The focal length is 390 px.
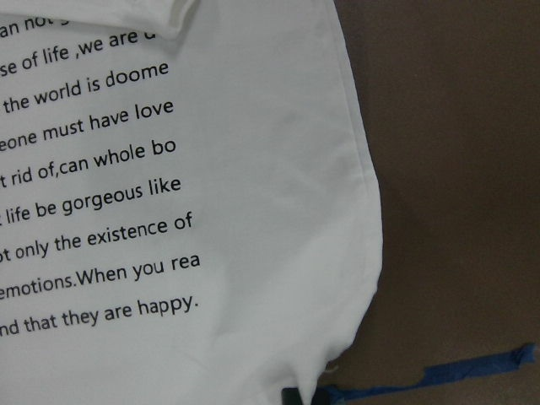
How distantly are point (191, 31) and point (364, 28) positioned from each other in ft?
0.316

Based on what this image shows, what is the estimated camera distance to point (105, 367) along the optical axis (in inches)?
8.88

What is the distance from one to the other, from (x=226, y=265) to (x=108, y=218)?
0.075 metres

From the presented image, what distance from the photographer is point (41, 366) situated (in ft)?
0.756

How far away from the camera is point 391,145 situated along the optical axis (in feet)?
0.682

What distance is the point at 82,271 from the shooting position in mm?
228

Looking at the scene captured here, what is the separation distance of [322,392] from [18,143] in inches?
9.01

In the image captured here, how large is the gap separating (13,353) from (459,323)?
0.255m

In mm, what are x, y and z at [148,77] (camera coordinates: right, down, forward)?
(-71, -72, 225)

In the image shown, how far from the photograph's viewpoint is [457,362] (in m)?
0.202

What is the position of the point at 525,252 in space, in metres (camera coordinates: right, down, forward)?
(0.129, 0.026, 0.198)

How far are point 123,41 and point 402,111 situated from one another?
163 mm

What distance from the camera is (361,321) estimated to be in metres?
0.209

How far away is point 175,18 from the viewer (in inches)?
8.60

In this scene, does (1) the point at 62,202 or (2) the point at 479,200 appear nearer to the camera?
(2) the point at 479,200

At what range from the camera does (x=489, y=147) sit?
7.91 inches

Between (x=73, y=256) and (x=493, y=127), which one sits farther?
(x=73, y=256)

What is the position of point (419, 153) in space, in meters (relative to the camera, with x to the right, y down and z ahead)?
(0.078, -0.025, 0.206)

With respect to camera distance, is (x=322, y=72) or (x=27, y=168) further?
(x=27, y=168)

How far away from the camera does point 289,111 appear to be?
21.4 cm

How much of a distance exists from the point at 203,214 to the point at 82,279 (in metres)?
0.083
